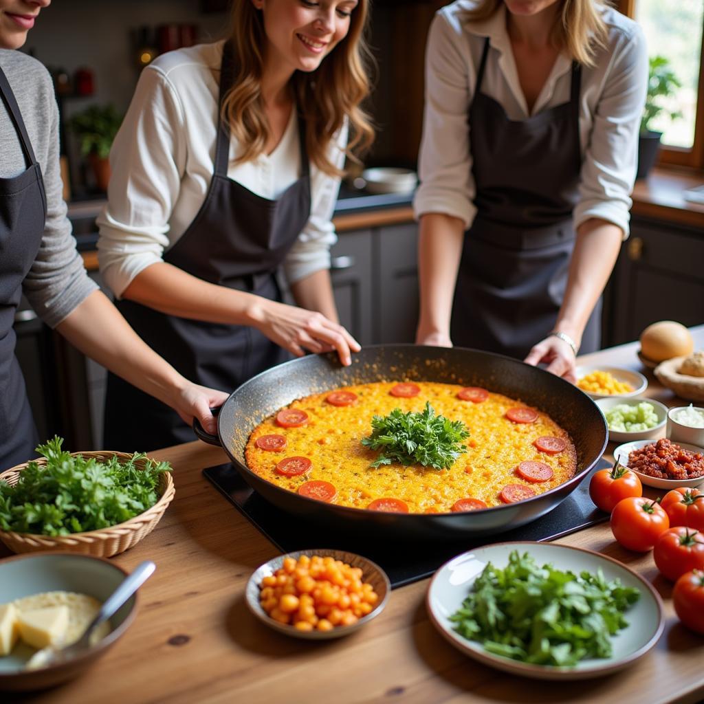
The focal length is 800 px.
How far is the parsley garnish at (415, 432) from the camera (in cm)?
155.9
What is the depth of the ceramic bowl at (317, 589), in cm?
115.8
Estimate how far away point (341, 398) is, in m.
1.854
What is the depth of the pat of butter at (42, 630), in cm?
104.4
